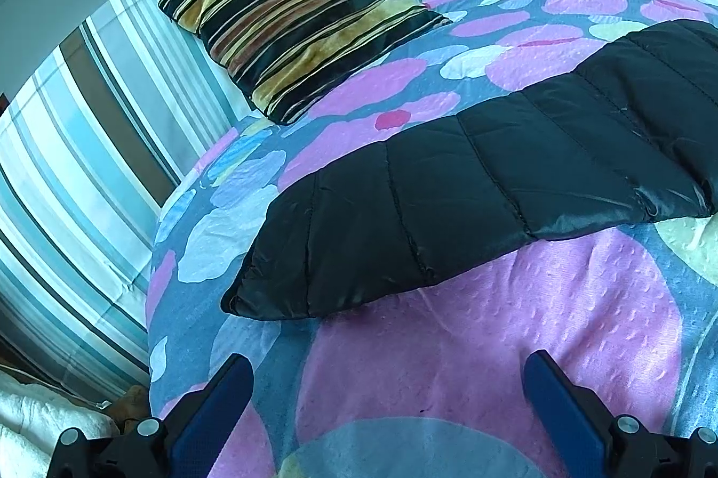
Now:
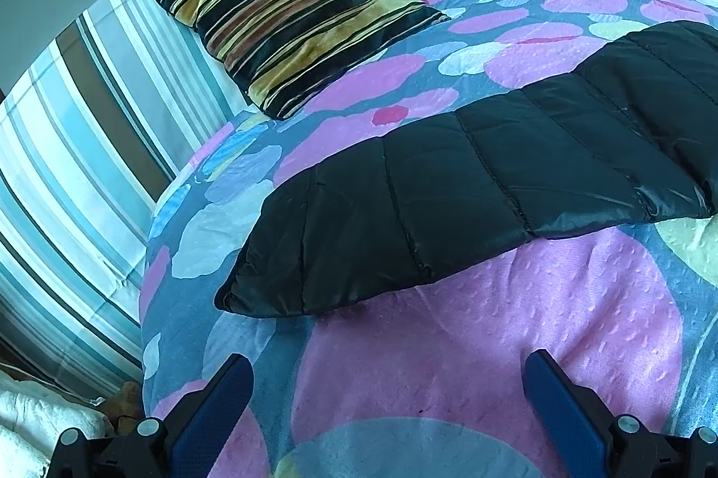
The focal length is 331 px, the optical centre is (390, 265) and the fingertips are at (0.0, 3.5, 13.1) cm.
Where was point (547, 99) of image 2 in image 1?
[547, 102]
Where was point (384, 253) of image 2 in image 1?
[387, 256]
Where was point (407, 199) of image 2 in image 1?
[410, 203]
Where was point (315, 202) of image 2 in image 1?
[320, 206]
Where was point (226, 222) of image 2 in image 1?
[232, 227]
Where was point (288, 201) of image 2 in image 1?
[293, 206]
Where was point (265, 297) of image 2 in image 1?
[271, 300]
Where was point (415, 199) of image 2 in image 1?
[418, 203]
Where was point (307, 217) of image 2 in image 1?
[312, 221]
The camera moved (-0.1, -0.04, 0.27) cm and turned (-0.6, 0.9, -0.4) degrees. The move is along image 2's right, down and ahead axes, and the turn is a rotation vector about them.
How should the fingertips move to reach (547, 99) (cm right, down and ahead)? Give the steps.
Match in image 1: (547, 102)
Lens distortion: too large to triangulate
Estimated depth ≈ 16.4 cm
Right of the camera ≈ 9.4 cm
Down from the camera ≈ -9.9 cm
Offset = (right, down, depth) - fingertips = (9.4, -9.9, 16.4) - (0.0, 3.5, 13.1) = (9.4, -13.4, 3.3) cm
Would closing now pinch that exact spot? no
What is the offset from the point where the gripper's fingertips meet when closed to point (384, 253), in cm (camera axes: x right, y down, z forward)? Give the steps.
Match in image 1: (387, 256)
Lens distortion: small
Corrected for the turn = (387, 256) rotated by (0.6, -0.9, 0.4) degrees = (382, 252)
Parallax in x = 382 - 384 = -2 px, too small to triangulate
Estimated depth ≈ 13.7 cm
Right of the camera = (x - centre x) × depth / focal length = (384 - 390) × 13.7 / 331 = -0.2 cm
Down from the camera = (y - centre y) × depth / focal length = (253 - 265) × 13.7 / 331 = -0.5 cm
Offset = (right, down, depth) - fingertips = (-0.2, -0.5, 13.7) - (0.0, 3.5, 13.1) = (-0.2, -4.0, 0.6) cm
Would closing now pinch that exact spot? no
